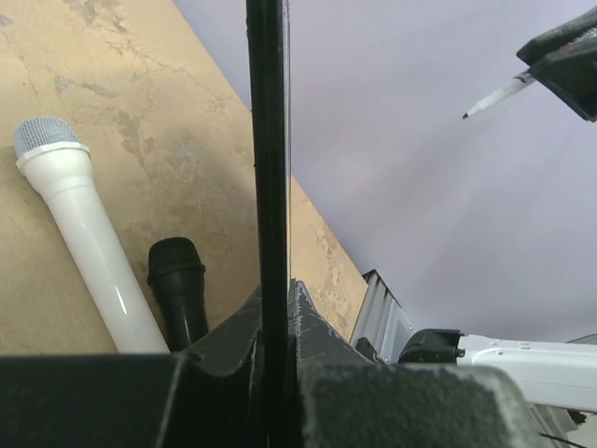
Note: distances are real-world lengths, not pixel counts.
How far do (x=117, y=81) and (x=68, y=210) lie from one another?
8.68 inches

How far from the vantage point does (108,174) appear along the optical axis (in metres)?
0.348

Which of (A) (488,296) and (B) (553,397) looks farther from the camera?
(A) (488,296)

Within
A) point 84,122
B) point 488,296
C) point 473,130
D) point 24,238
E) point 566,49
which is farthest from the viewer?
point 488,296

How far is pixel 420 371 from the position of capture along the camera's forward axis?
41mm

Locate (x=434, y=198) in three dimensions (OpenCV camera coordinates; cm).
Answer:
(23.3, -5.1, 65.3)

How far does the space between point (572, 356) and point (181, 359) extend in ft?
1.438

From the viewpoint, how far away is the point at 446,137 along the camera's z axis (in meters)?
0.609

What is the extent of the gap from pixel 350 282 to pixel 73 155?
1.569 feet

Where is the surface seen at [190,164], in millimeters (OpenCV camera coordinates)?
(-142, -77, 452)

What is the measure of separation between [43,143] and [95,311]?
0.428ft

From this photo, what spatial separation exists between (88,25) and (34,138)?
243 millimetres

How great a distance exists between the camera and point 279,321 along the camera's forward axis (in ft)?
0.286

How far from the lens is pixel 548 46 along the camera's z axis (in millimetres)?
229

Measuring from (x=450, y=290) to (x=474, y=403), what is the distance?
2.404ft

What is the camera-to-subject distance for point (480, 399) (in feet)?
0.126

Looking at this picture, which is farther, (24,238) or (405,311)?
(405,311)

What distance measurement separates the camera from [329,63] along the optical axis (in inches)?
24.56

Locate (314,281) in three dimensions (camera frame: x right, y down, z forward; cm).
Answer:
(1.6, 8.3, 55.4)

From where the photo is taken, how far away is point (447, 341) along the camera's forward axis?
424mm

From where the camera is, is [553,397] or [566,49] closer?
[566,49]

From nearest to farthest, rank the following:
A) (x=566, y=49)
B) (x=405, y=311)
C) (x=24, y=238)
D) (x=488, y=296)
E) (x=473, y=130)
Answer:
(x=566, y=49)
(x=24, y=238)
(x=473, y=130)
(x=488, y=296)
(x=405, y=311)

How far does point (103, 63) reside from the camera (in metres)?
0.412
